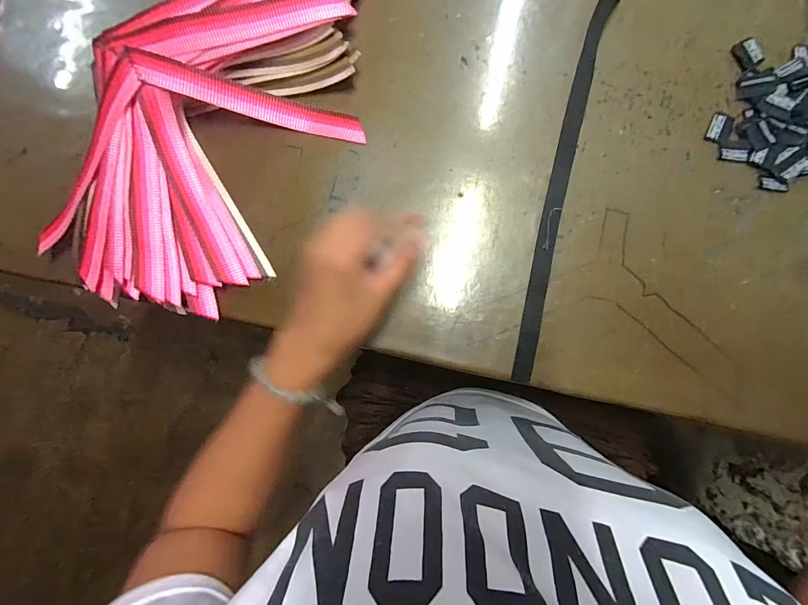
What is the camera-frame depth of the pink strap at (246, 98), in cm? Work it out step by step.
Edges: (133, 65), (365, 136)
Real size parallel to the image plane ~ 22.5 cm
Apparent size = sqrt((365 - 133)**2 + (136 - 65)**2) = 243 px
Focal length ~ 350 px
Distance from the camera = focal length * real size / apparent size = 350 * 22.5 / 243 = 32.4 cm
